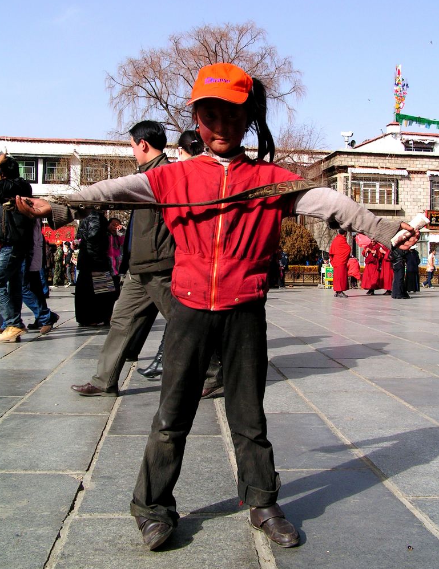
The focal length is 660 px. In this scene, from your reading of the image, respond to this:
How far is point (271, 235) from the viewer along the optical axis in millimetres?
2374

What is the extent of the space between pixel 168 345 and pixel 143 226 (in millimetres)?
2059

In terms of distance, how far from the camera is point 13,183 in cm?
657

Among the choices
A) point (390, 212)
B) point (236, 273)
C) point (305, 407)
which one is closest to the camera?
point (236, 273)

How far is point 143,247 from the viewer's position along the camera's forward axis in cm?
435

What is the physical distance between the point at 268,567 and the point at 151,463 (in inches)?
21.3

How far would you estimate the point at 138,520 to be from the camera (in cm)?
235

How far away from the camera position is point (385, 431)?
376cm

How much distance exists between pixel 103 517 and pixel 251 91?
1695mm

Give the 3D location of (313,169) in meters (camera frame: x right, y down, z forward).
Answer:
(4.68, -5.77, 32.83)

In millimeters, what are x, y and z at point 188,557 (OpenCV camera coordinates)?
(-106, 928, 2224)

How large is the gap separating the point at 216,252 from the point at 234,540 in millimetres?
1029

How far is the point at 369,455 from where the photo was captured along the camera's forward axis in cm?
333

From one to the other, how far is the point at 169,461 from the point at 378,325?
25.6 feet

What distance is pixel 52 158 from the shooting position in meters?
42.6

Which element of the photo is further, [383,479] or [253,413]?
[383,479]

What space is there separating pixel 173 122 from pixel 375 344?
2343 centimetres

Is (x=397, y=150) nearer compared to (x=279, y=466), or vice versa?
(x=279, y=466)

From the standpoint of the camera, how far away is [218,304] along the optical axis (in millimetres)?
2306

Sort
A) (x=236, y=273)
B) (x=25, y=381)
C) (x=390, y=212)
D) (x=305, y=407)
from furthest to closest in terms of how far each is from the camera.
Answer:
(x=390, y=212), (x=25, y=381), (x=305, y=407), (x=236, y=273)

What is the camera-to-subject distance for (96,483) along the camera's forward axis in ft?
9.41

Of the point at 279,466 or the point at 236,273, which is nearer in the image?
the point at 236,273

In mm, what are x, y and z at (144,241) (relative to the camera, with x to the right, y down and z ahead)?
(-498, -285, 4340)
